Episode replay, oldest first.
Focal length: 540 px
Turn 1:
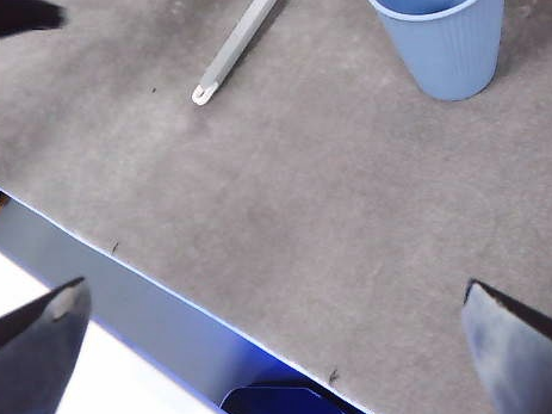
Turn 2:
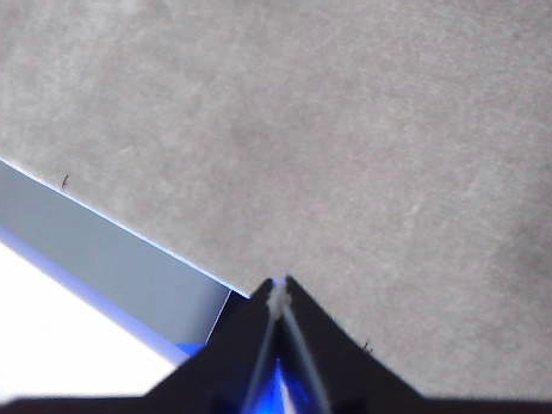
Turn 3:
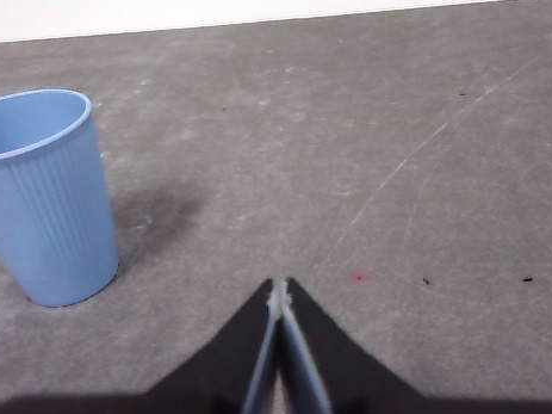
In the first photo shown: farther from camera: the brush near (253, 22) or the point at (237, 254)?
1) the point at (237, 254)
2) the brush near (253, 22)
2)
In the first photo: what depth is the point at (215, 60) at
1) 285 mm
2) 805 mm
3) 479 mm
3)
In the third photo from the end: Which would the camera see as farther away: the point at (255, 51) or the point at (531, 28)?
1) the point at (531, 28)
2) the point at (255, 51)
2)
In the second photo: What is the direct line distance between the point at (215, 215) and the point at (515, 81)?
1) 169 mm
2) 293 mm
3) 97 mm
1)
